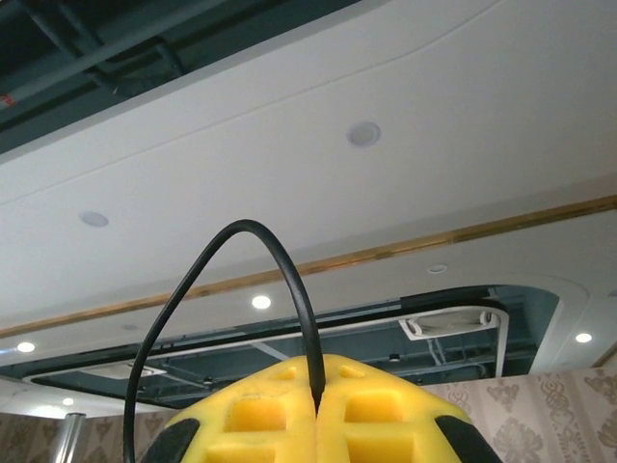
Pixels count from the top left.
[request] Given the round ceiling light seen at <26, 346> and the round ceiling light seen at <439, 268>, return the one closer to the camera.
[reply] The round ceiling light seen at <439, 268>.
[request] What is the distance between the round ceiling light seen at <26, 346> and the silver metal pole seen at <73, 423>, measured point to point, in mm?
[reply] ~3738 millimetres
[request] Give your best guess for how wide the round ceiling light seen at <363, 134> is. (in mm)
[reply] Just about 139 millimetres.
